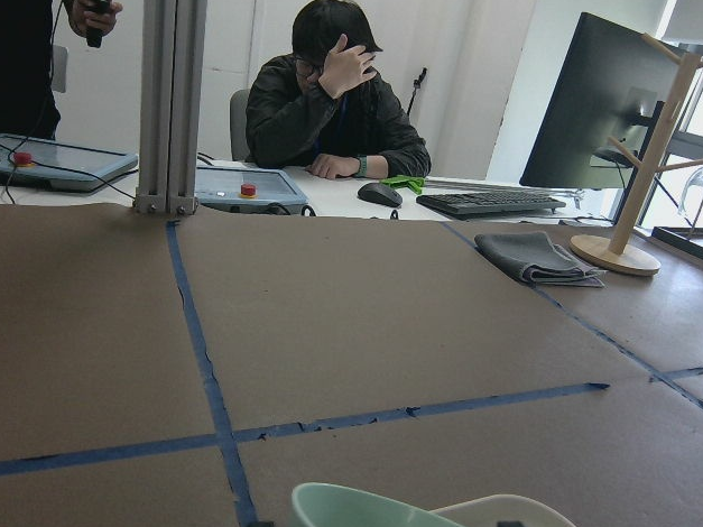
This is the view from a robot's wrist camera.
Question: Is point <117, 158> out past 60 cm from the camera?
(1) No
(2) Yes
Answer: (2)

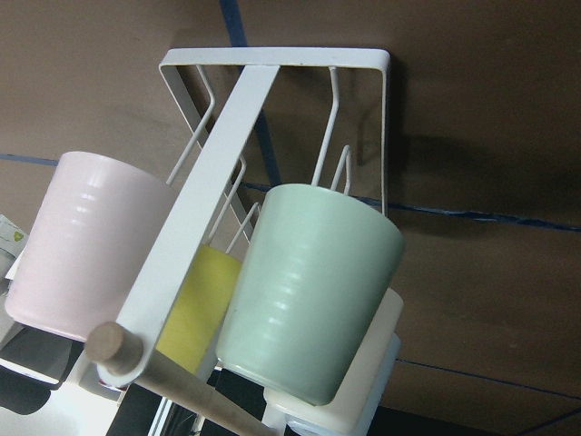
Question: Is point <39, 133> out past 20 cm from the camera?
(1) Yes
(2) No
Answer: (1)

